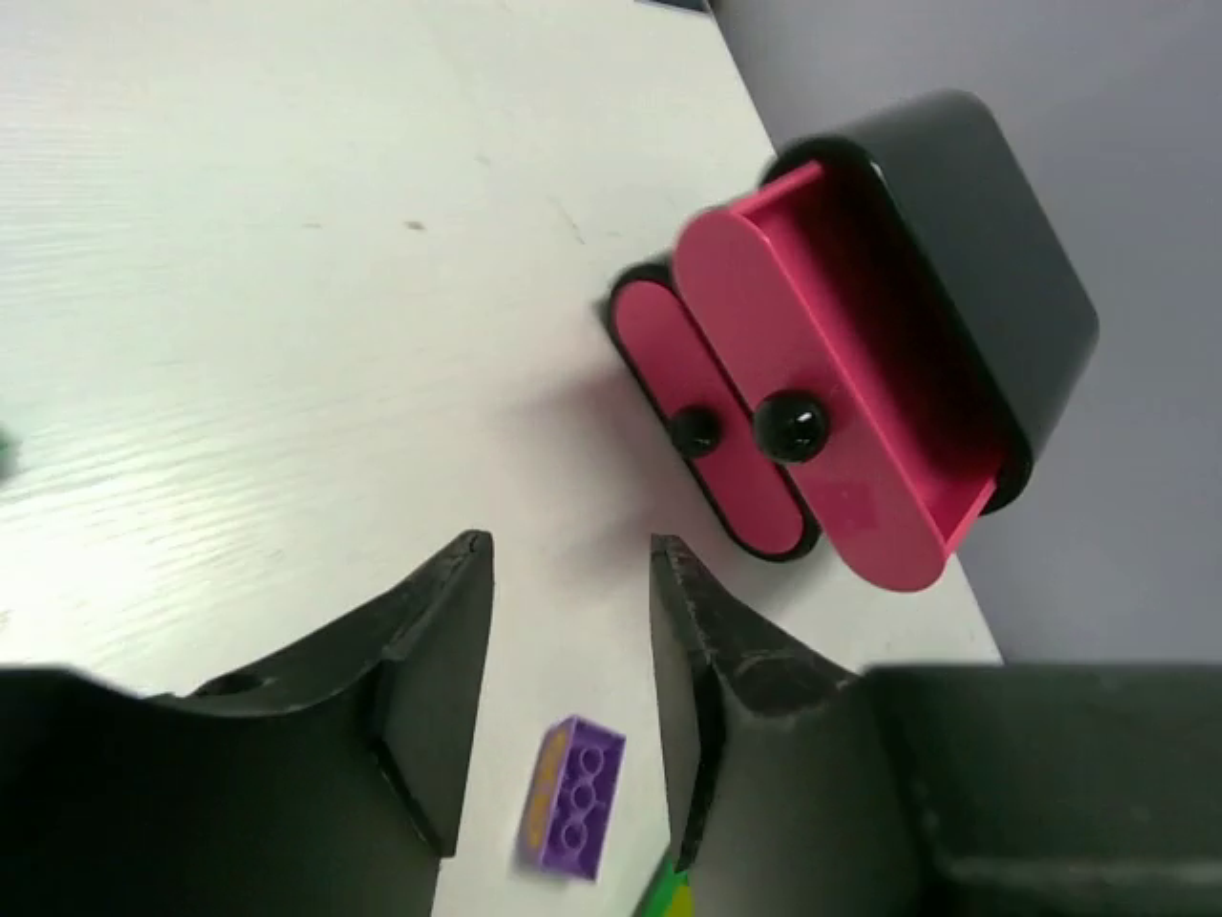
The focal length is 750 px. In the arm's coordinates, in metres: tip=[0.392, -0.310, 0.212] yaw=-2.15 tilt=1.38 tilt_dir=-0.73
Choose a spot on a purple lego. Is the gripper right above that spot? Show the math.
Purple lego: at (575, 782)
Spot straight below the gripper: (271, 675)
Gap right in the picture ~ 0.132 m
Gap up in the picture ~ -0.033 m
Picture right, in the arm's axes = (cos(yaw), sin(yaw)) = (cos(-2.15), sin(-2.15)) = (-0.547, -0.837)
Picture up, in the arm's axes = (-sin(yaw), cos(yaw)) = (0.837, -0.547)
Move = gap right * picture right + gap up * picture up = 0.132 * (-0.547, -0.837) + (-0.033) * (0.837, -0.547) = (-0.100, -0.092) m
Goal = tip + move = (0.392, -0.310) + (-0.100, -0.092) = (0.292, -0.402) m
Length of the move = sqrt((-0.100)**2 + (-0.092)**2) = 0.136 m
Lined up (within 0.02 m)? 0.136 >= 0.02, so no
